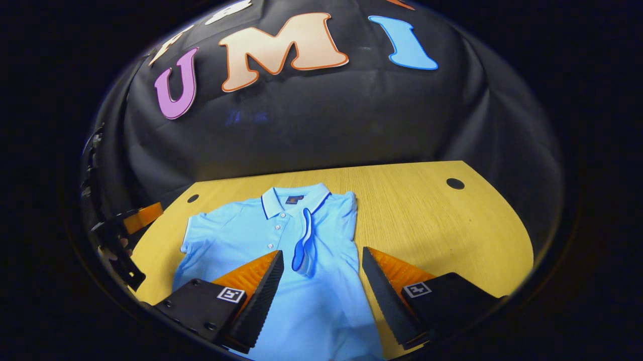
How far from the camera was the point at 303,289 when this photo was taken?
0.620ft

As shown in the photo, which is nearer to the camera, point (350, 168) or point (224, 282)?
point (224, 282)

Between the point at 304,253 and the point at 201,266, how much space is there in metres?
0.233

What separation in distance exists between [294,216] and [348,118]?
1.023 feet

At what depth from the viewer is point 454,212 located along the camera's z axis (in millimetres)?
257

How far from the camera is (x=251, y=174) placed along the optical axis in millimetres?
520

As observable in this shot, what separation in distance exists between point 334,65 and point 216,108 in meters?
0.356

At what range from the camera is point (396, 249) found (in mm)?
228

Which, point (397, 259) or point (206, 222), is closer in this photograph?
point (397, 259)

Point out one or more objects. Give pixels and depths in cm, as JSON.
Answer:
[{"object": "wooden worktop", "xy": [427, 220], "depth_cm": 26.1}, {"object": "light blue polo shirt", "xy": [251, 235], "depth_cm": 29.4}, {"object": "small dark label", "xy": [294, 199], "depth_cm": 37.9}]

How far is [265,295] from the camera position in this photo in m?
0.076

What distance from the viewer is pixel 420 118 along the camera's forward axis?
376 mm

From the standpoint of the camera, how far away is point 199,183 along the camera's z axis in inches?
21.86

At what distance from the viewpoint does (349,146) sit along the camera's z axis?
44.6 centimetres

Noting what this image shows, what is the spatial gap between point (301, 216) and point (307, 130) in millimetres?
261

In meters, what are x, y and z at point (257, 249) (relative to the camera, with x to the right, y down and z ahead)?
(-0.122, 0.140, 0.263)

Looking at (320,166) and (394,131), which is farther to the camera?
(320,166)

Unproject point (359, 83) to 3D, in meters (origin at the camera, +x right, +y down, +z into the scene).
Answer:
(0.096, -0.291, 0.326)
